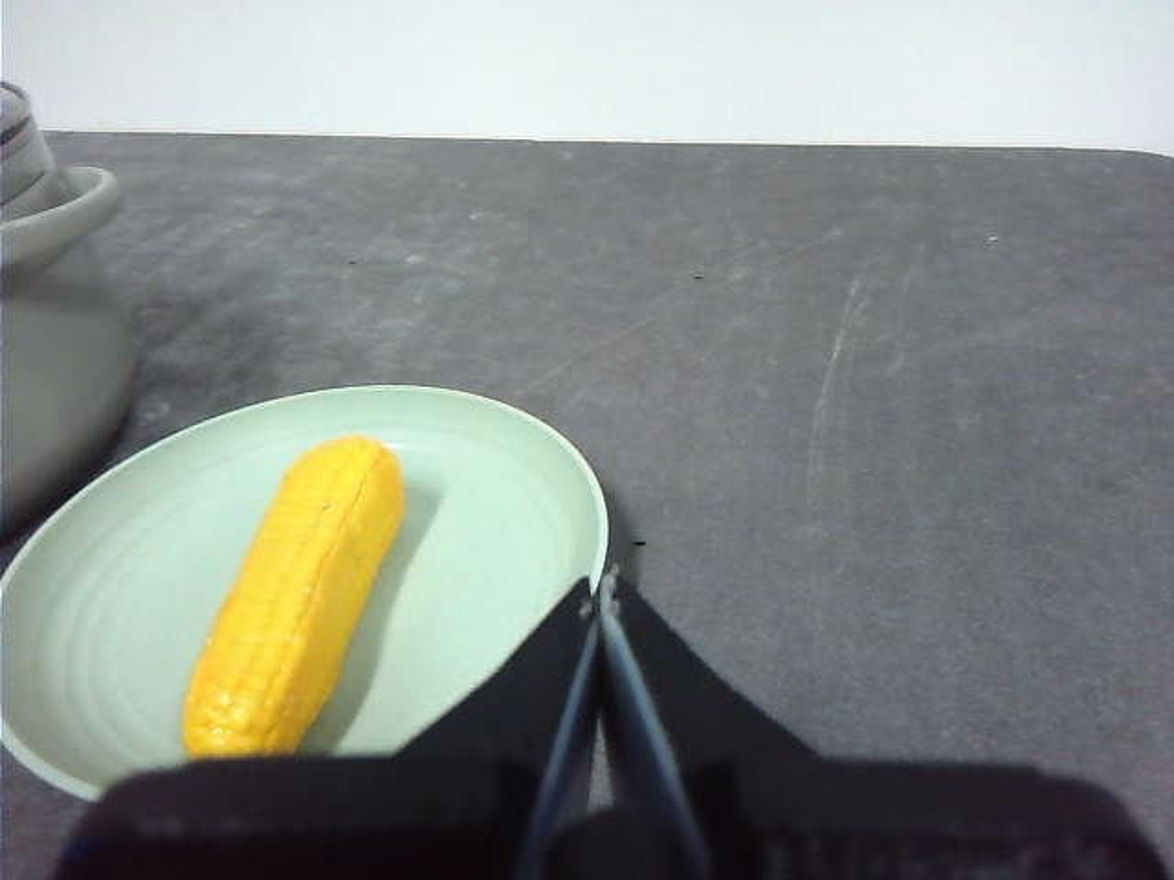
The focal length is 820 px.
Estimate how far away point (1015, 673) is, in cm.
26.3
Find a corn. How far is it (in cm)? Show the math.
Location: (270, 660)
Edge pixels: (237, 578), (353, 629)
Size in the image = sqrt((353 - 237)^2 + (629 - 578)^2) = 127 px
Physical size: about 3.8 cm
Depth = focal length * physical size / size in the image = 820 * 3.8 / 127 = 24.5 cm
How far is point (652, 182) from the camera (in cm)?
66.2
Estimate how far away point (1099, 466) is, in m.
0.35
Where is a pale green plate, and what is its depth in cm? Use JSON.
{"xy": [112, 596], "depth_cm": 29.1}
